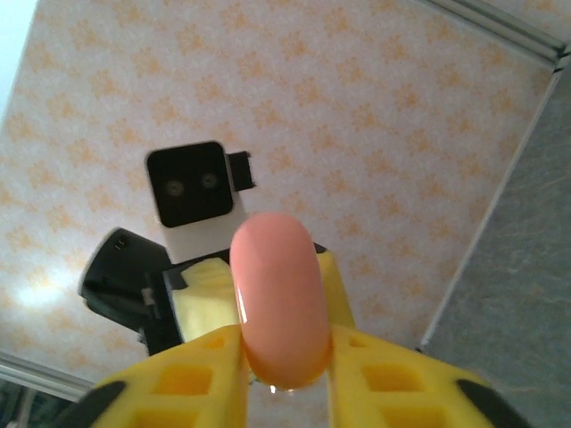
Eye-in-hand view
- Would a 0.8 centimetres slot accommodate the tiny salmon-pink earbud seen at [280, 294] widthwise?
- no
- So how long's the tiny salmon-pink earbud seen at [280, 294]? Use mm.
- Looks like 41 millimetres.
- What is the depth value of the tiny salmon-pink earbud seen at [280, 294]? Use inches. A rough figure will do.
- Around 3 inches.
